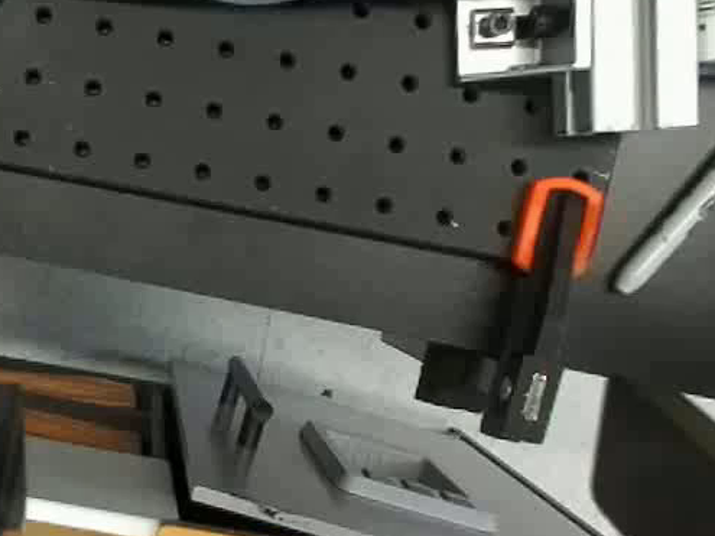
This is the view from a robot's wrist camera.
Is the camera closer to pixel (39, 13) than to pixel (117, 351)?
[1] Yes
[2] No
1
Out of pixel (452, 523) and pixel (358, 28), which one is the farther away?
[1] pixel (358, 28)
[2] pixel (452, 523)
2
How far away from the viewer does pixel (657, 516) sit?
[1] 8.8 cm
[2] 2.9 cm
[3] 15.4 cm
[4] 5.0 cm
3
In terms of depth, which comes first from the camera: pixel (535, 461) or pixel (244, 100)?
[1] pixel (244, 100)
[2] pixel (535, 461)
1
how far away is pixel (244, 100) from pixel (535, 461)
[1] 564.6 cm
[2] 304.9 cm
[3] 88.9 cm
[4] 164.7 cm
3
